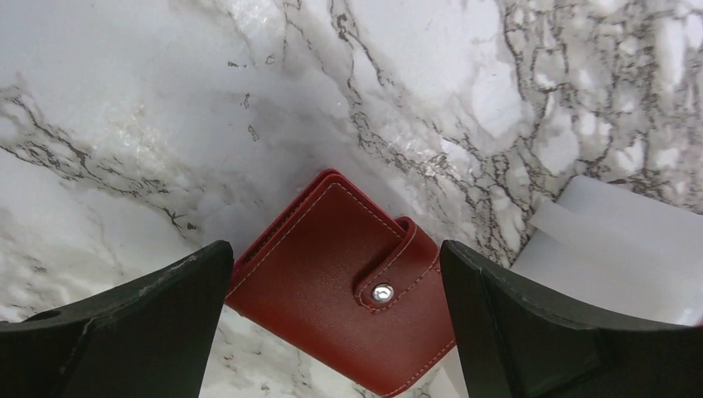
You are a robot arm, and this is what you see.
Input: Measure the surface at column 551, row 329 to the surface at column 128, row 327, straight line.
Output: The distance is about 8.9 cm.
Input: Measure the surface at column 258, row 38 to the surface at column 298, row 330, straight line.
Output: The distance is about 12.0 cm.
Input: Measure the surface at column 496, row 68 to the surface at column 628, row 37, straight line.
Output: The distance is about 6.6 cm.
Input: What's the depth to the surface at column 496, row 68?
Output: Looks like 15.4 cm.
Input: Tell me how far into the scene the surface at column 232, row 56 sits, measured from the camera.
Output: 13.2 cm.
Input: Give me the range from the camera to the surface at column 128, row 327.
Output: It's about 7.8 cm away.
